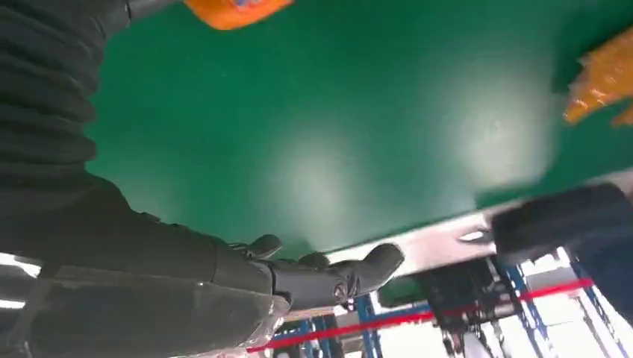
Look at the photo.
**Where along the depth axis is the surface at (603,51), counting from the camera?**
34.3 centimeters.

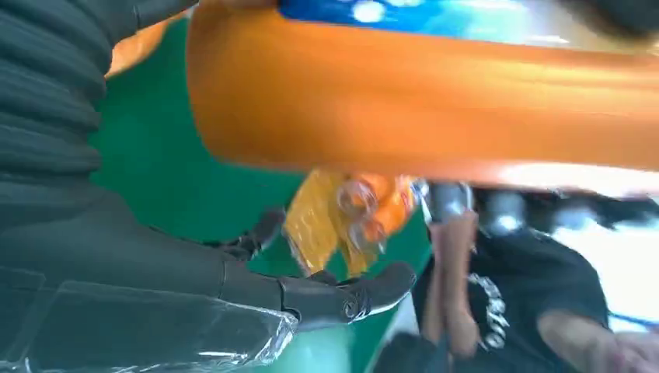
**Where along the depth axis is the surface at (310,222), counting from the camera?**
46.8 centimeters.

